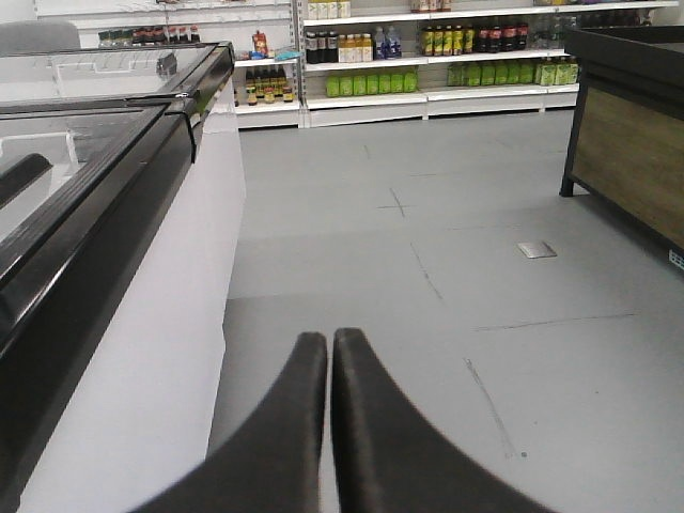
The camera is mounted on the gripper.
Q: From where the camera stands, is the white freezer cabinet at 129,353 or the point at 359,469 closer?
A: the point at 359,469
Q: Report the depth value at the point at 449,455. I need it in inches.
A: 2.8 inches
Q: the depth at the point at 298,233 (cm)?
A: 230.2 centimetres
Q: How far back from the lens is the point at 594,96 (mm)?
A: 2220 millimetres
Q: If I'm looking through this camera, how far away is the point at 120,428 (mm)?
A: 492 millimetres
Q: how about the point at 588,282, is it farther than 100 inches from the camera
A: nope
